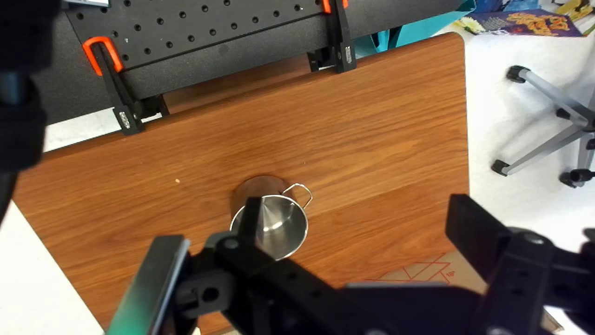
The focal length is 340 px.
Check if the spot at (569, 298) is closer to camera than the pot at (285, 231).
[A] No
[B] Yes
B
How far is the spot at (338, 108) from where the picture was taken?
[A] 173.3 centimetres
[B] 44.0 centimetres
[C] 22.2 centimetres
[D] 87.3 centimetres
B
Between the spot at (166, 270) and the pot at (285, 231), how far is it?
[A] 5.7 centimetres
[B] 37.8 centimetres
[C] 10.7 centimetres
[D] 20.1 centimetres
B
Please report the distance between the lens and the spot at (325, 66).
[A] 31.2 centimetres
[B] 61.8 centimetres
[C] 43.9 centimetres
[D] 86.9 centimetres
C
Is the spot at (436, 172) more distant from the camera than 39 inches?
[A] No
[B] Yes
A
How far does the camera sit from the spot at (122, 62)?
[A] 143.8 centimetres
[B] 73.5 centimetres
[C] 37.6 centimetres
C
